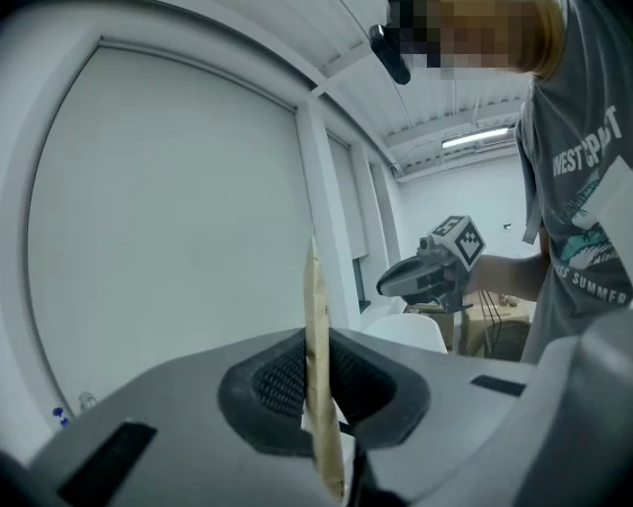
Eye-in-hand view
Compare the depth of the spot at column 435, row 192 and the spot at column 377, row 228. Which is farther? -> Of the spot at column 435, row 192 and the spot at column 377, row 228, the more distant from the viewpoint is the spot at column 435, row 192.
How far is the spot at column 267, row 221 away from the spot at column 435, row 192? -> A string stretched from the spot at column 267, row 221 to the spot at column 435, row 192 would measure 411 cm.
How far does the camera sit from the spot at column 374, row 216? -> Along the camera's viewing axis, the spot at column 374, row 216 is 201 cm out.
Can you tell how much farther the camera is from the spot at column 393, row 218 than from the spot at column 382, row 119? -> The camera's distance to the spot at column 393, row 218 is greater than its distance to the spot at column 382, row 119 by 75 cm.
